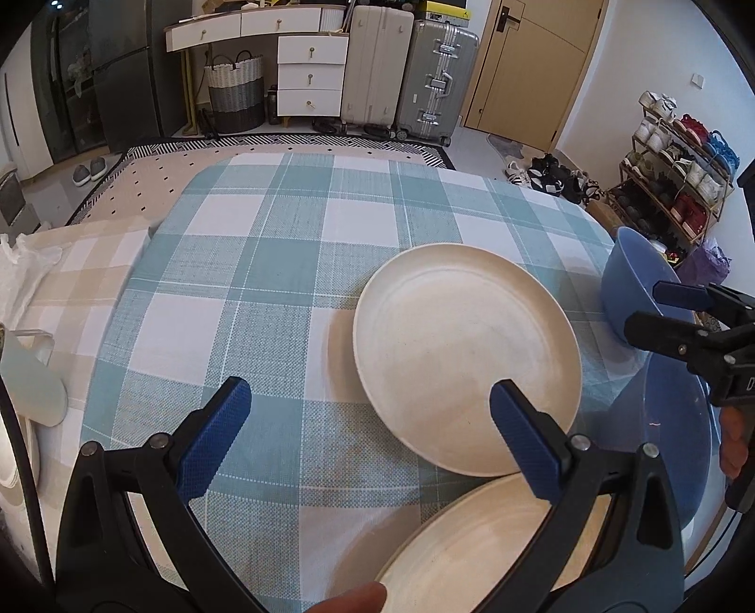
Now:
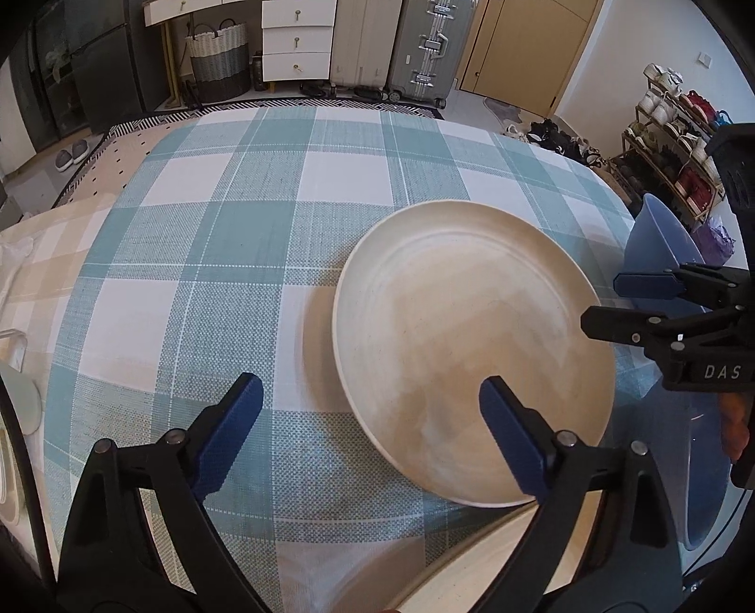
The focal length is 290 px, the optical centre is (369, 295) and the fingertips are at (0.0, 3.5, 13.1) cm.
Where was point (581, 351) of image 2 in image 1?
[553, 366]
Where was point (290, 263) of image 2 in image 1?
[318, 291]
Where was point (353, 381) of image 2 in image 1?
[370, 381]
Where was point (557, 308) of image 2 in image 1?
[534, 331]
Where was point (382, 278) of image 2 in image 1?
[391, 304]
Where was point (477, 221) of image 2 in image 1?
[468, 261]
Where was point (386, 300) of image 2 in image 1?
[394, 322]
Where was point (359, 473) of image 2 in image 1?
[373, 450]
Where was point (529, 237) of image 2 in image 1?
[511, 273]
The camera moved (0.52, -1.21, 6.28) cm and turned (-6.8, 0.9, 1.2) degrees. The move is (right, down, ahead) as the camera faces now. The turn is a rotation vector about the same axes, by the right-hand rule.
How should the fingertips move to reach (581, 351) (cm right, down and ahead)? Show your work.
In image 1: (553, 366)
Lens distortion: too large to triangulate
Depth by eye ≈ 19.8 cm
Right of the camera ≈ 18.3 cm
Down from the camera ≈ 4.8 cm
Offset = (right, down, depth) − fingertips = (18.3, 4.8, 19.8) − (0.0, 3.5, 13.1) = (18.3, 1.3, 6.7) cm
Between the fingers? no
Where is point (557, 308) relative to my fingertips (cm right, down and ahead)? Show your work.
In image 1: (534, 331)
Lens distortion: too large to triangulate
Depth by eye ≈ 21.8 cm
Right of the camera ≈ 16.7 cm
Down from the camera ≈ 1.1 cm
Offset = (right, down, depth) − fingertips = (16.7, 1.1, 21.8) − (0.0, 3.5, 13.1) = (16.7, -2.4, 8.7) cm
Between the fingers? no
